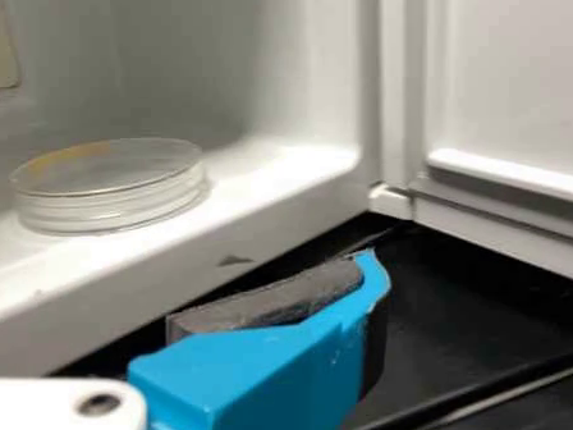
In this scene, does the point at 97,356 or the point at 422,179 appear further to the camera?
the point at 422,179

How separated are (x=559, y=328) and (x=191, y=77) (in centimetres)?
29.3

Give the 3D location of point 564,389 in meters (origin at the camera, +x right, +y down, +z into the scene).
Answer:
(0.112, 0.070, 0.235)

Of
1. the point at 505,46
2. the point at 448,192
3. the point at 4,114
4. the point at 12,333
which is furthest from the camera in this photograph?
the point at 4,114

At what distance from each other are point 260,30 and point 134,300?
192 millimetres

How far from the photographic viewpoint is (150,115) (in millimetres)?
483

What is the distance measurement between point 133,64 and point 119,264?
11.58 inches

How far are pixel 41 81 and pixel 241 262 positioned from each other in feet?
0.911

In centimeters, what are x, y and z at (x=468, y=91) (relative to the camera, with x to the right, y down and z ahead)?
(8.4, -5.7, 26.5)

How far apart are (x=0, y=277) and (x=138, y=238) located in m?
0.054

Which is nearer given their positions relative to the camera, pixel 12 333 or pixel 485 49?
pixel 12 333

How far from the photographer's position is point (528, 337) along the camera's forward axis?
268mm

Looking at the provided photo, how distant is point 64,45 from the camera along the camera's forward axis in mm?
460

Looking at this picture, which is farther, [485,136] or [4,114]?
[4,114]

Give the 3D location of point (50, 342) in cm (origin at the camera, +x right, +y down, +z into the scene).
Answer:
(-8.6, 4.6, 21.3)

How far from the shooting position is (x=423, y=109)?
28.8 cm

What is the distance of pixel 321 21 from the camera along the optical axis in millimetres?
310

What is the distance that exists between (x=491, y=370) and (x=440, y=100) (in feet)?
0.416

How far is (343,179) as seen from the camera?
320mm

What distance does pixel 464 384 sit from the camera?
0.244 metres

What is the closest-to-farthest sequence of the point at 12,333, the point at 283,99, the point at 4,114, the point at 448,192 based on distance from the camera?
the point at 12,333 → the point at 448,192 → the point at 283,99 → the point at 4,114

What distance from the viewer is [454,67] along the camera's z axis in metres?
0.268

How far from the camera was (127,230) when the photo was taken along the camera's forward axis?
0.255m
